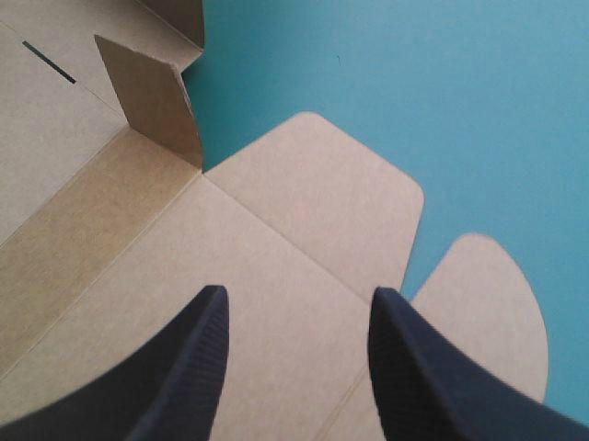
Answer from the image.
the lid at pixel column 313, row 203 along-axis offset from the fingertips (inches): 10
